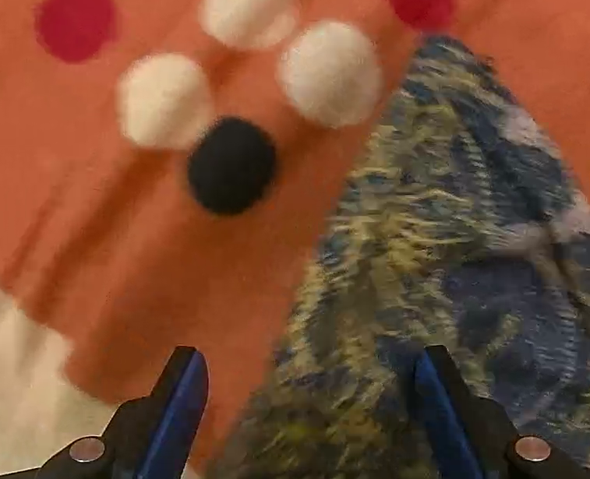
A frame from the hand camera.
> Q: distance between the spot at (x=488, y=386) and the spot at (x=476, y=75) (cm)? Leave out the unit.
10
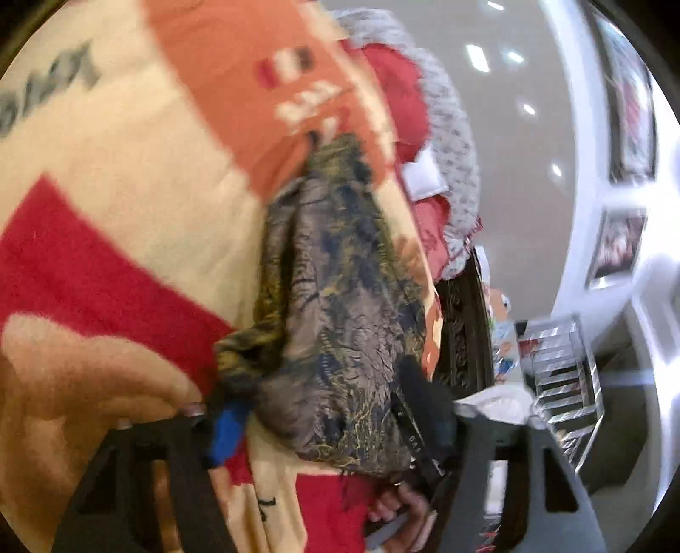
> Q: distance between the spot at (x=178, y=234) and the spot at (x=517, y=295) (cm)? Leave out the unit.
233
